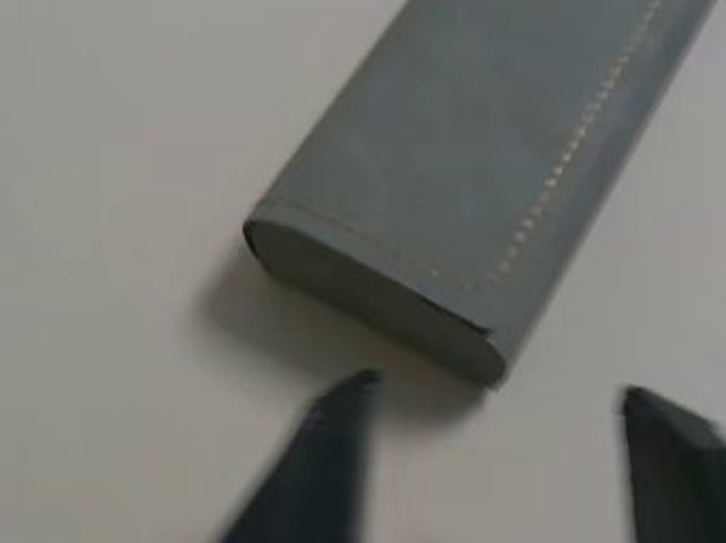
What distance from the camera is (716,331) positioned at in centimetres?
17.9

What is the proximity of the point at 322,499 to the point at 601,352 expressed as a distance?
0.321 feet

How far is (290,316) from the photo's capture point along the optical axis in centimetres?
18.5

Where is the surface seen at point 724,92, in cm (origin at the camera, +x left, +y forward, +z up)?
(-8.9, 20.7, 4.4)

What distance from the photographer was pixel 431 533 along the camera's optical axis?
16.2 cm

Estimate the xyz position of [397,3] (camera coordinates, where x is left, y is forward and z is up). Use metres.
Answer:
(-0.009, 0.222, 0.067)

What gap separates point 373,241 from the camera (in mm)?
160

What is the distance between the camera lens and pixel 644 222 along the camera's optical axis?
19.2cm

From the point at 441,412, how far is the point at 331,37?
0.100 metres

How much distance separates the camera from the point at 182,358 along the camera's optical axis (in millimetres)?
182

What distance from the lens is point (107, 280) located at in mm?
191

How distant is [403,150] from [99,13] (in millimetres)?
102

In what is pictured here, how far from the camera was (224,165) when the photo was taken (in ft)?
0.665

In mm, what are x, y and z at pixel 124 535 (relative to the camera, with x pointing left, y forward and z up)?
(47, 165, -52)

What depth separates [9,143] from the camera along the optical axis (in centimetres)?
20.9

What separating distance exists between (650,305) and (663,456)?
3.15 inches

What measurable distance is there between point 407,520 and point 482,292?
1.90 inches

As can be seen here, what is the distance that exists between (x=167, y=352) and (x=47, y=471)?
34 millimetres
